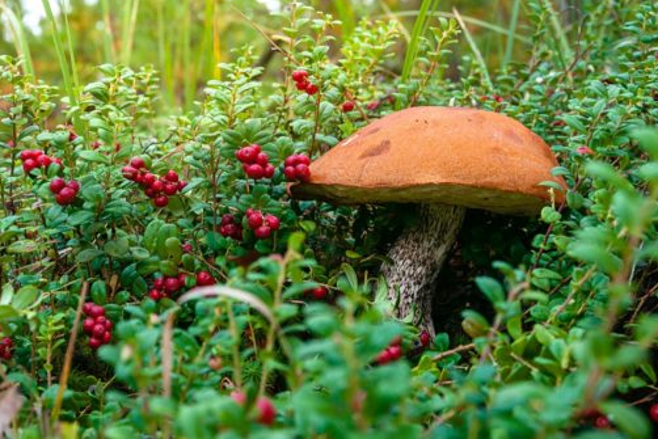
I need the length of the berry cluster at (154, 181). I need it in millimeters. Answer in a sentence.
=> The estimate for the length of the berry cluster at (154, 181) is 32 millimetres.
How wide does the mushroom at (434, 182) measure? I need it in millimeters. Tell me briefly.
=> The mushroom at (434, 182) has a width of 138 millimetres.
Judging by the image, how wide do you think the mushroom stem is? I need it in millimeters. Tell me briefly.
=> The mushroom stem is roughly 31 millimetres across.
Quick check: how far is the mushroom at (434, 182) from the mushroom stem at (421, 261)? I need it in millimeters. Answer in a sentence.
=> The vector from the mushroom at (434, 182) to the mushroom stem at (421, 261) has a length of 92 millimetres.
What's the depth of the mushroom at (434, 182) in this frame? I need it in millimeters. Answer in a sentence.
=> The camera is separated from the mushroom at (434, 182) by 511 millimetres.
